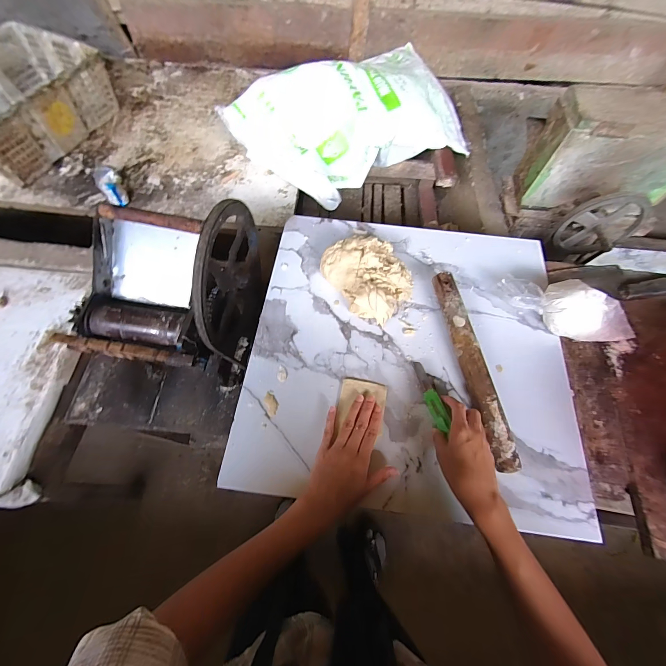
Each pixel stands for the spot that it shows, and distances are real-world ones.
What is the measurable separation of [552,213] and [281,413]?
92.6 cm

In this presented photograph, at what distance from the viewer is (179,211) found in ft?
2.96

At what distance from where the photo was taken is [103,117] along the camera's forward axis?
1040mm

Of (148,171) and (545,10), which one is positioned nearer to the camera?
(148,171)

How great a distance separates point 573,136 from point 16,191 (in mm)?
1482

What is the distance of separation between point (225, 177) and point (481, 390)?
0.94m

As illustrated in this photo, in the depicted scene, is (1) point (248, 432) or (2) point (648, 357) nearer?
(1) point (248, 432)

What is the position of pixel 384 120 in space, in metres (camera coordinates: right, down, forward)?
(0.144, -0.589, 0.874)

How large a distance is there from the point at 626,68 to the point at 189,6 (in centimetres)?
168.3

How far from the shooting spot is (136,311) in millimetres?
512

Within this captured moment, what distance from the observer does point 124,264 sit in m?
0.54

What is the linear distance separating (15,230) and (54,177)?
0.822 ft

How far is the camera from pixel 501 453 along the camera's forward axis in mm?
420

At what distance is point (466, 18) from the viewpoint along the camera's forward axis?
1.11 metres

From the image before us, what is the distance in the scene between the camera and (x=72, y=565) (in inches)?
42.17

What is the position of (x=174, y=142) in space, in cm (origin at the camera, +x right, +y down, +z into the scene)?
(-51.8, -62.5, 103.0)

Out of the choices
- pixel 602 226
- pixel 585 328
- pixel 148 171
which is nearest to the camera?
pixel 585 328

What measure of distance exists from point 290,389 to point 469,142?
105.5cm

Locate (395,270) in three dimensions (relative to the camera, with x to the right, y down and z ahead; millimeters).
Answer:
(103, -102, 515)

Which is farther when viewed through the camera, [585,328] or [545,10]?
[545,10]

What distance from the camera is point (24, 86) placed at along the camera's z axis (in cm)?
105.1

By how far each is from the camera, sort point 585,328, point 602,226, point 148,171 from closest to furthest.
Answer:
1. point 585,328
2. point 602,226
3. point 148,171

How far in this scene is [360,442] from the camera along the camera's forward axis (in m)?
0.42
